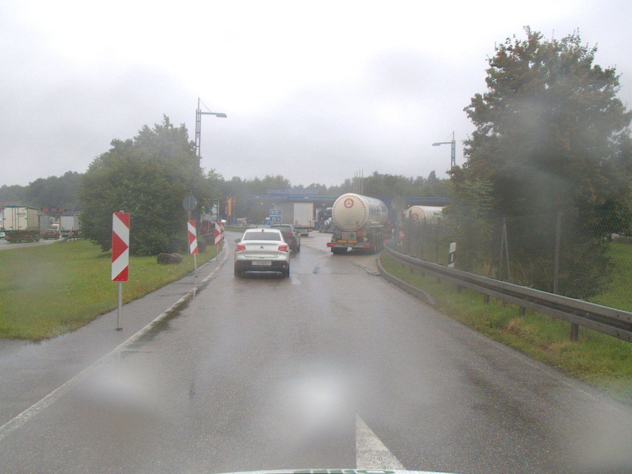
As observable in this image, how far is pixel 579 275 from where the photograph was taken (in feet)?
81.9

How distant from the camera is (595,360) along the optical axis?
776cm

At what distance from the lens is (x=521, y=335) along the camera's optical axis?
9869mm

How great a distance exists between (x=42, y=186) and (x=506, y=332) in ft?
24.3

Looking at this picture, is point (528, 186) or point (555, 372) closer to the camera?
point (555, 372)

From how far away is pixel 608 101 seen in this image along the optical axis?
2433cm

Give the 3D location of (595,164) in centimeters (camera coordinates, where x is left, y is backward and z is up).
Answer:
(-1023, -2343, 253)

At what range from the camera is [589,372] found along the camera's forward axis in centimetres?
746

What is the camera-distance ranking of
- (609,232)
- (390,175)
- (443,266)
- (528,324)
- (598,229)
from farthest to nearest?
(390,175) > (609,232) > (598,229) > (443,266) > (528,324)

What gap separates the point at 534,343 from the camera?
923 centimetres

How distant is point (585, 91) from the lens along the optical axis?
23817 millimetres

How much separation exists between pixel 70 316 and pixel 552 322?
25.7 feet

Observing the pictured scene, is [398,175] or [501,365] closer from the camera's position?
[501,365]

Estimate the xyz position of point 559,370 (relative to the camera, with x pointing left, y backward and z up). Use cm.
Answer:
(-286, -753, -150)

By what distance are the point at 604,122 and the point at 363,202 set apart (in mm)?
13964

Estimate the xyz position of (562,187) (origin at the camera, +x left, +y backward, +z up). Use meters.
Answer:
(-8.91, -23.11, 1.69)

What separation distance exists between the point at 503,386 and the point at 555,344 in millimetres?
2773

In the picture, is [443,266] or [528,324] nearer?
[528,324]

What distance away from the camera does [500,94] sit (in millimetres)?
26603

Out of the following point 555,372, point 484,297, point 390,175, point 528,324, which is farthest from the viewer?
point 390,175

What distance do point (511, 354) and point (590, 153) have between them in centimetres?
1756

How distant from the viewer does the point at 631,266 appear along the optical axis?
70584 millimetres

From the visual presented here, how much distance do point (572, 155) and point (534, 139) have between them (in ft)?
5.42
